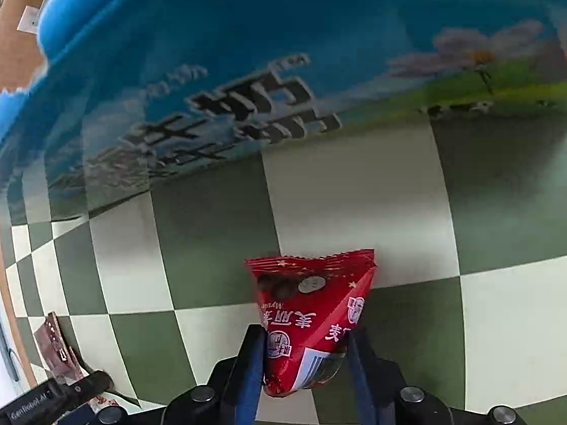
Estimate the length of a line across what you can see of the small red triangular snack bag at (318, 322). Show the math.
Actual size: about 5.1 cm
Opposite edges: (310, 258), (327, 380)
Apparent size = sqrt((327 - 310)^2 + (380 - 258)^2) = 123 px
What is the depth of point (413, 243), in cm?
12.8
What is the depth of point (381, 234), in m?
0.13
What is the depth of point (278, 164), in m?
0.14
